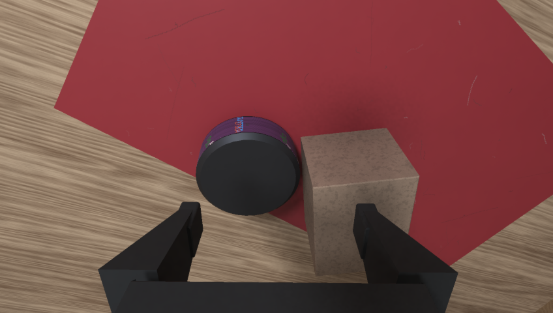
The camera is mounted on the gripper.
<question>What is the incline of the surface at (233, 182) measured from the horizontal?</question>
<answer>0°</answer>
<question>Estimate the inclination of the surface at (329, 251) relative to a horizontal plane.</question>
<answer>0°</answer>
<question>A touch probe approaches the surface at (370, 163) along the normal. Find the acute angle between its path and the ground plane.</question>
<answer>0°</answer>
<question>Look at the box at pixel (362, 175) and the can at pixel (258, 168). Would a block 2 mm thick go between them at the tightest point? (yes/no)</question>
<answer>yes</answer>
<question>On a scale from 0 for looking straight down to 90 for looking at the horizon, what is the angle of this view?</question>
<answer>34°</answer>
